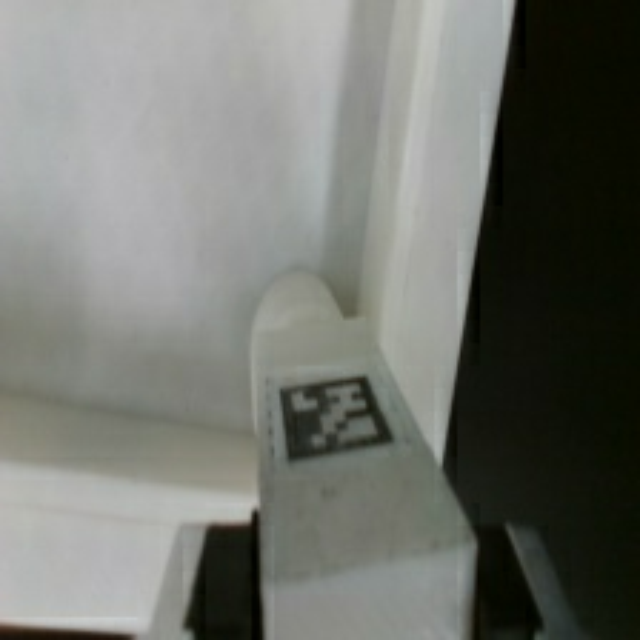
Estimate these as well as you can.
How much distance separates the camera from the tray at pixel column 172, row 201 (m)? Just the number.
0.140
